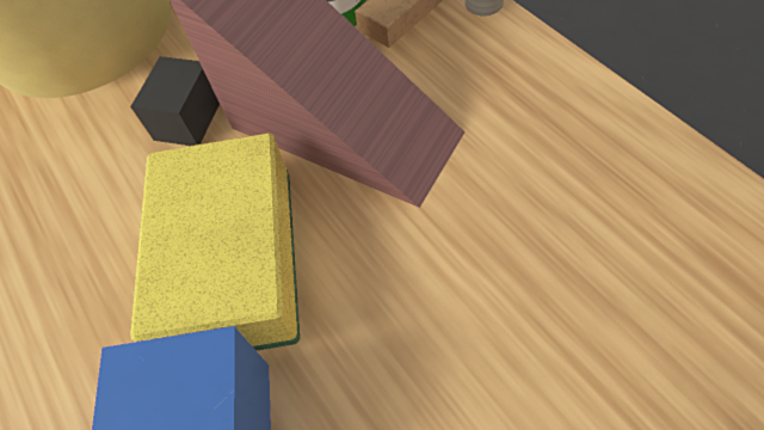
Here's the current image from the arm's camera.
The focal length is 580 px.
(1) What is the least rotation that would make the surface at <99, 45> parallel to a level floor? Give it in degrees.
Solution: 78
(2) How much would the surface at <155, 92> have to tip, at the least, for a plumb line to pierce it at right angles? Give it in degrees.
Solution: 0
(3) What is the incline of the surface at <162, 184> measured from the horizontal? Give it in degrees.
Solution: 0
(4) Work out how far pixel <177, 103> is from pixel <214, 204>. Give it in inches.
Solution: 3.2
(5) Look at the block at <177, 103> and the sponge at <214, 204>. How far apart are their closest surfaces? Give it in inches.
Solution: 1.1
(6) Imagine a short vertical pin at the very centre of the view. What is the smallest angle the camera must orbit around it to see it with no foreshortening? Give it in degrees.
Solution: 59
